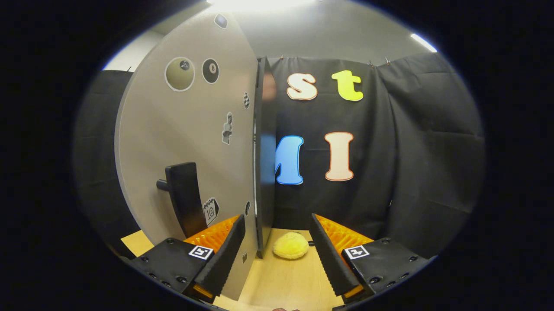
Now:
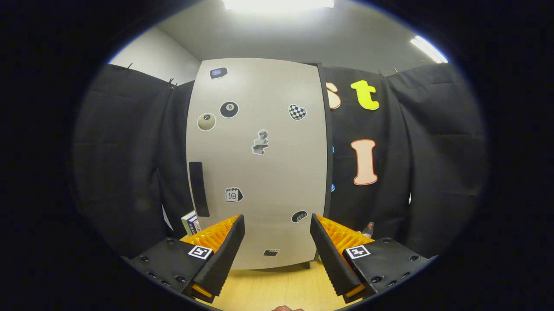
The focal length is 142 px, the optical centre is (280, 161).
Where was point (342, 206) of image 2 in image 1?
[309, 202]
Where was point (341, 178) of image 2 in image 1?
[310, 172]
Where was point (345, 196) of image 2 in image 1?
[313, 192]
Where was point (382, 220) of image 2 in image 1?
[360, 223]
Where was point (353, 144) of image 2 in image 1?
[327, 136]
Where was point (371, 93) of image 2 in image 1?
[355, 83]
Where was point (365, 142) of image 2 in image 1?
[341, 135]
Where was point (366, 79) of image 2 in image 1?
[351, 69]
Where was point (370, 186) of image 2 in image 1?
[345, 183]
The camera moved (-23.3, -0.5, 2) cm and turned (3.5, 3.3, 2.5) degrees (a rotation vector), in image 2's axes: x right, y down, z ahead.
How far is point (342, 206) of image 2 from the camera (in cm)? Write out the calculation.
In image 1: (309, 202)
Lens distortion: too large to triangulate
Depth by eye: about 80.2 cm
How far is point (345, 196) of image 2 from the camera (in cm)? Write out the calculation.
In image 1: (313, 192)
Lens distortion: too large to triangulate
Depth by eye: about 80.2 cm
